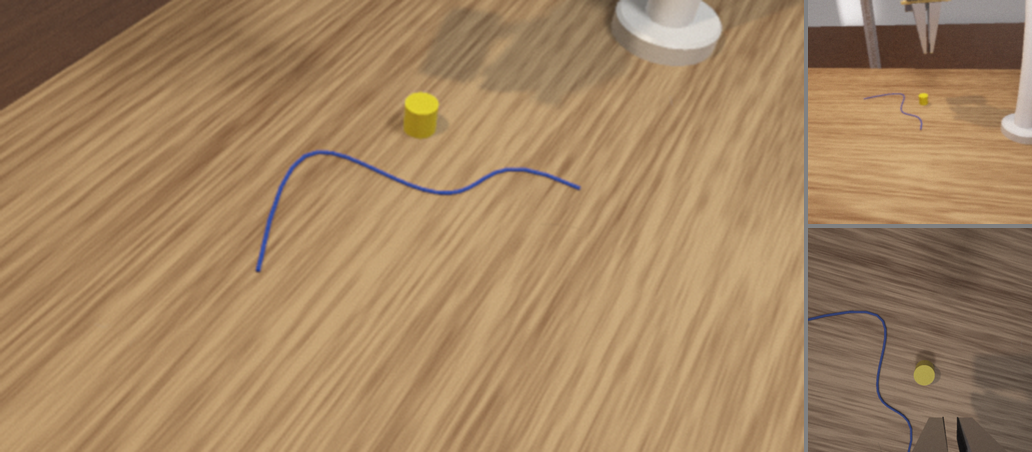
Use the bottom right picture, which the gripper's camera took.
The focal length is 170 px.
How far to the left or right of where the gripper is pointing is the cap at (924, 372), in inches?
0.7 in left.
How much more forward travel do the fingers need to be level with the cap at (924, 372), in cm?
11.0 cm.
